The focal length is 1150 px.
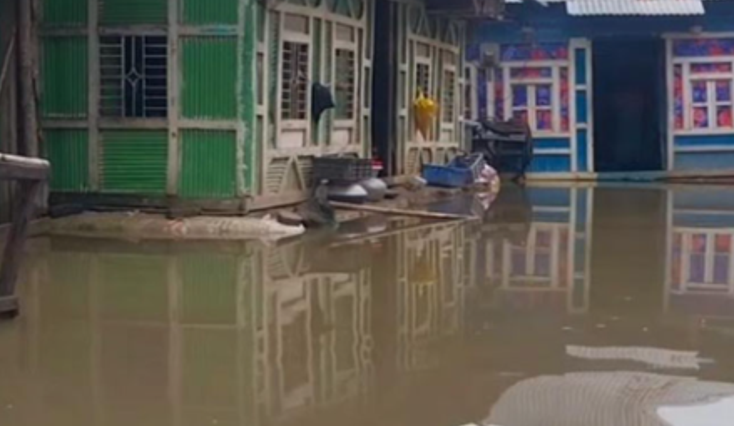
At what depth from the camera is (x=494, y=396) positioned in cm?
536

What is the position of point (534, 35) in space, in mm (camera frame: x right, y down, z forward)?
(3336, -3537, 22733)

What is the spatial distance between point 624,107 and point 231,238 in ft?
55.0

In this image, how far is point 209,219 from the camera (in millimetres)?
11751

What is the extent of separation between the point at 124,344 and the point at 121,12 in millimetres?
6549

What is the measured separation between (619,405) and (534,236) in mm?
7054

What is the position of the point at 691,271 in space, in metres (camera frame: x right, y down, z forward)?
(2.73, 0.49, 9.58)

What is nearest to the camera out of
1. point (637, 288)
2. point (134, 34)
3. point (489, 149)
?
point (637, 288)

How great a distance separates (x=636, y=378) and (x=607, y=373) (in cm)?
16

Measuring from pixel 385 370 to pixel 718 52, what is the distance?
18.3m

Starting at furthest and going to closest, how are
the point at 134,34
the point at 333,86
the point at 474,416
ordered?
the point at 333,86
the point at 134,34
the point at 474,416

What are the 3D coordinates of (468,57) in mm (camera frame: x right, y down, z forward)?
(2059, -3139, 23033)

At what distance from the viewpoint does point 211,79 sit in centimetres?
1211

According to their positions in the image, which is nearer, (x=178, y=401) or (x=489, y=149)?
(x=178, y=401)

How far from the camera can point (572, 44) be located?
2270 centimetres

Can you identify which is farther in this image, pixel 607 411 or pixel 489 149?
pixel 489 149

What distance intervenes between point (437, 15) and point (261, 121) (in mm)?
7557

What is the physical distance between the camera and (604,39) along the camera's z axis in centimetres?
2374

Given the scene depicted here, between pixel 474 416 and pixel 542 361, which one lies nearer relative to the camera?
pixel 474 416

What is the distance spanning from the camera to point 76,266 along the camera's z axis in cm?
927

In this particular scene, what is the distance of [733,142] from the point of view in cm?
2259

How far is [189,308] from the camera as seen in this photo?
7543 millimetres

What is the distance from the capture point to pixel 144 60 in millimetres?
12213
